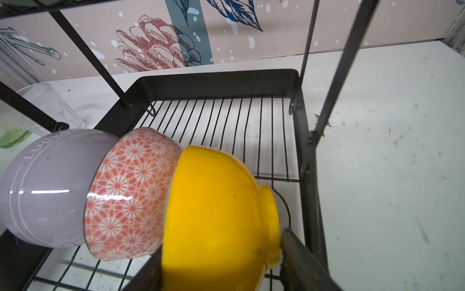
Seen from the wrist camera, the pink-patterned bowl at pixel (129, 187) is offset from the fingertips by seven centimetres left.
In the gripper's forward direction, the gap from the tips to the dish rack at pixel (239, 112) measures twenty-three centimetres.
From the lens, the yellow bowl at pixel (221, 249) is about seven centimetres away.
